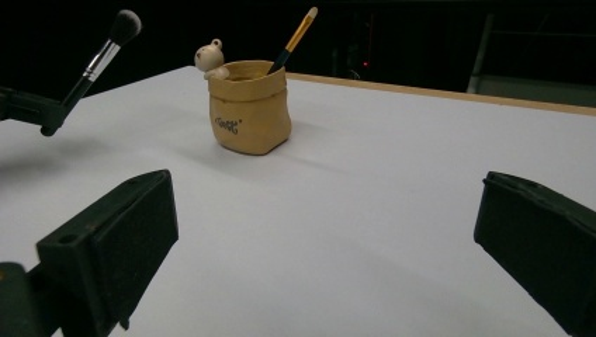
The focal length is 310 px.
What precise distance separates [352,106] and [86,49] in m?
1.110

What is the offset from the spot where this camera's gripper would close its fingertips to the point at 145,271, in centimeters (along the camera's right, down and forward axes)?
(-4.5, 1.8, -4.0)

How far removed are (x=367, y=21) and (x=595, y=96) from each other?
1182mm

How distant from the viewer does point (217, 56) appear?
0.921ft

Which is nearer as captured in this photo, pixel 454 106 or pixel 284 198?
pixel 284 198

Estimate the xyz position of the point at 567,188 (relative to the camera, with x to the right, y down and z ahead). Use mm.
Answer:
(202, 15, 227)

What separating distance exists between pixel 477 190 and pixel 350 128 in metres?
0.150

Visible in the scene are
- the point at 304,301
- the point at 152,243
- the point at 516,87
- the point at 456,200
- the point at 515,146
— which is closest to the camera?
the point at 152,243

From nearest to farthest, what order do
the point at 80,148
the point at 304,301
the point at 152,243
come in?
the point at 152,243 → the point at 304,301 → the point at 80,148

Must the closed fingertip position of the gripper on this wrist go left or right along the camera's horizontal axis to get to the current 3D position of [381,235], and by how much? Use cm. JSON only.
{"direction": "right", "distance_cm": 4.7}

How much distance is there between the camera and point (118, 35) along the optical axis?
11.89 inches

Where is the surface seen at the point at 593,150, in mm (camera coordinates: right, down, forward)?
(263, -16, 270)

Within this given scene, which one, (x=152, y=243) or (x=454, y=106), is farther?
(x=454, y=106)

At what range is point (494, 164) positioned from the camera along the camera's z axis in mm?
263

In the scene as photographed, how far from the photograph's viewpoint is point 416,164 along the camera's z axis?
0.273 metres

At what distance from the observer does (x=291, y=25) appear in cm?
138.2

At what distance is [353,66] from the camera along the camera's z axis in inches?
78.24

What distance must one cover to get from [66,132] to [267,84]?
29.7 centimetres

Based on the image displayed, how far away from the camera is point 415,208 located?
22.2cm

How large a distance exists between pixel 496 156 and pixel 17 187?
1.464ft

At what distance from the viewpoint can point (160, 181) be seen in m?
0.079

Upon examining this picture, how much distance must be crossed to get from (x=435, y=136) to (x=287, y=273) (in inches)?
8.69

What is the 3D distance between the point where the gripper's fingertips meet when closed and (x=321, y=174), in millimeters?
157

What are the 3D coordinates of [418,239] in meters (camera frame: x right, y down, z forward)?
(0.078, 0.046, 0.196)

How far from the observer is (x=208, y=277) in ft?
0.601

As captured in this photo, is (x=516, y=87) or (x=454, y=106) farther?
(x=516, y=87)

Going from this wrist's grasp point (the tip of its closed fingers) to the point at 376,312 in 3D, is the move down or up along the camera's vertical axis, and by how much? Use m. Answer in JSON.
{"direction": "down", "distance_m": 0.067}
